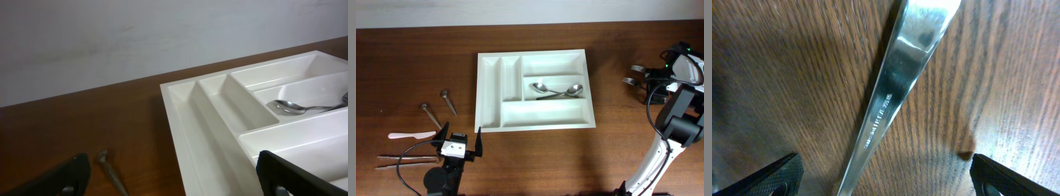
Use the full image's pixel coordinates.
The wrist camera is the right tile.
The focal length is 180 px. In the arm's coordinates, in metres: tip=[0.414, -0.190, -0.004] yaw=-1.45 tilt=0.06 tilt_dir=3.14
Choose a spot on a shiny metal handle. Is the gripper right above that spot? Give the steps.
Shiny metal handle: pixel (891, 98)
Going straight down, the gripper lands at: (883, 157)
Error right in the picture: about 0.004 m
Error up in the picture: about 0.038 m
Picture right, in the arm's axes = (cos(yaw), sin(yaw)) = (cos(-1.45), sin(-1.45)) = (0.121, -0.993)
Picture up, in the arm's axes = (-sin(yaw), cos(yaw)) = (0.993, 0.121)
Move = error right * picture right + error up * picture up = 0.004 * (0.121, -0.993) + 0.038 * (0.993, 0.121) = (0.038, 0.001) m
Goal = tip + move = (0.414, -0.190) + (0.038, 0.001) = (0.452, -0.189) m
Length of the move = sqrt(0.038^2 + 0.001^2) = 0.038 m
Lined up (within 0.02 m)? 0.038 >= 0.02, so no
